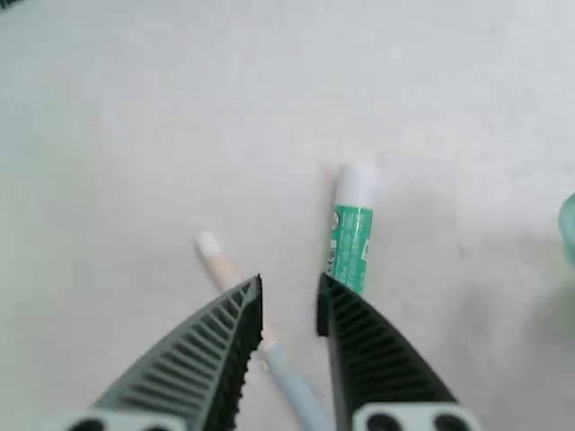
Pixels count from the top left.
Estimate the distance that separates the surface at (359, 114) and the pale pen at (217, 259). Give it in meters. A rough figure will do.
0.11 metres.
From the camera, how far is the surface at (398, 136) (meters)? A rough figure will do.
0.20 metres.
Tell me the distance between the camera and the pale pen at (217, 259). Give it in meters. A rough figure will do.
0.22 metres.
For this image, determine the depth of the surface at (555, 317). Give it in meters. A rough figure will do.
0.19 metres.
Tell me the distance between the camera and the surface at (496, 309). Give it in meters. A rough figure will do.
0.19 metres.
